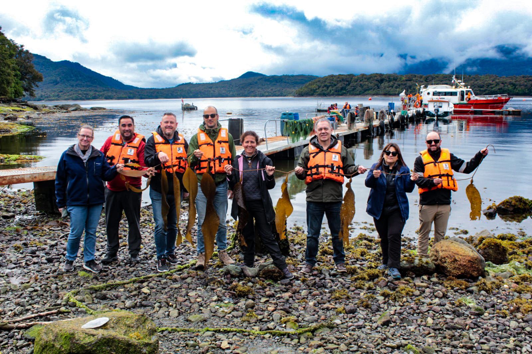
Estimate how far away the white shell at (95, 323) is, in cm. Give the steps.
Edges: (81, 328), (109, 318)
Real span ≈ 21.5 cm
Span in the image = √((109 − 81)² + (328 − 318)²) = 30 px
Focal length ≈ 410 px
Depth = focal length × real span ÷ span in the image = 410 × 21.5 ÷ 30 = 293.8 cm
